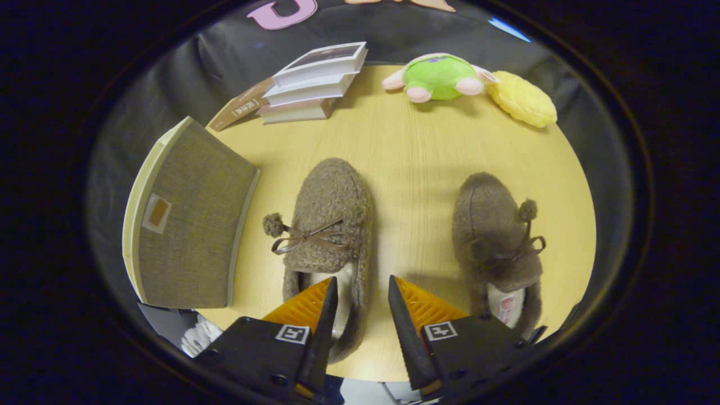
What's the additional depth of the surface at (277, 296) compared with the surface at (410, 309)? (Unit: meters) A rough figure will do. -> 0.10 meters
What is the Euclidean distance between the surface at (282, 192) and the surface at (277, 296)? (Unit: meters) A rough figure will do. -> 0.17 meters
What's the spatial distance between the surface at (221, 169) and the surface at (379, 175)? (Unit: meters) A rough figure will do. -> 0.23 meters
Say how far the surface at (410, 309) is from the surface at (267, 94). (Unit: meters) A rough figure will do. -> 0.45 meters
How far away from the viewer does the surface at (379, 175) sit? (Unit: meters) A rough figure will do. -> 0.25 meters
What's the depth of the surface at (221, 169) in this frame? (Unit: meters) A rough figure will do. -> 0.20 meters
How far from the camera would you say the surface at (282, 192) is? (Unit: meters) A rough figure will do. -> 0.26 meters
